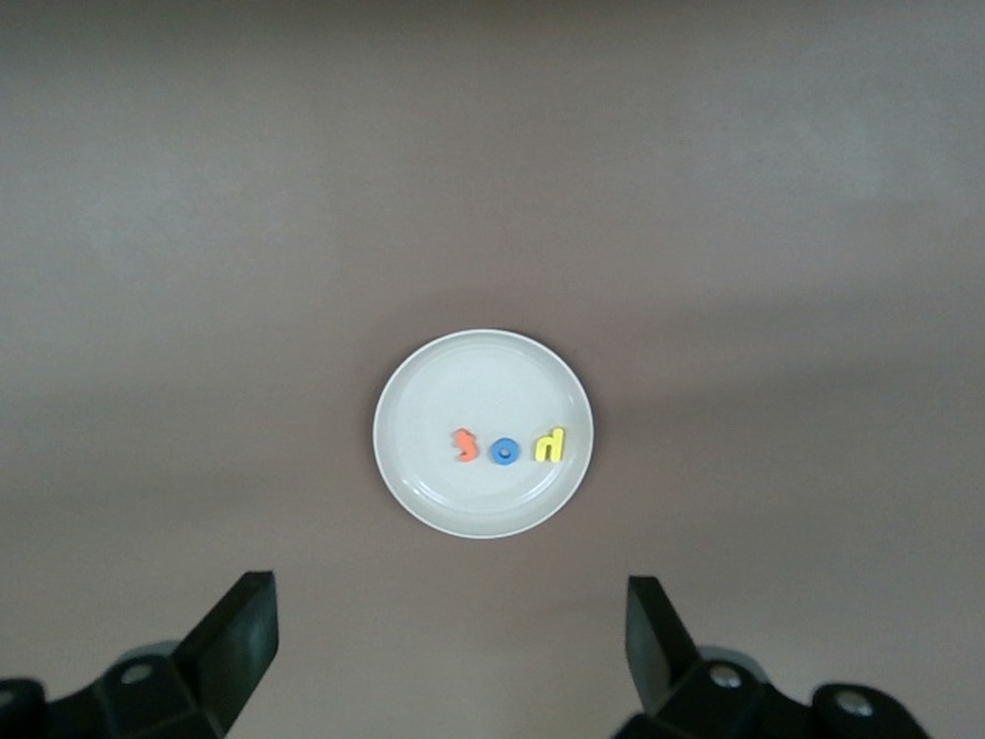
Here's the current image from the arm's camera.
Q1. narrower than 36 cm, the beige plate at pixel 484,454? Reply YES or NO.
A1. YES

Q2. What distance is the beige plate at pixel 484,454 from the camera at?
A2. It's about 56.2 cm away.

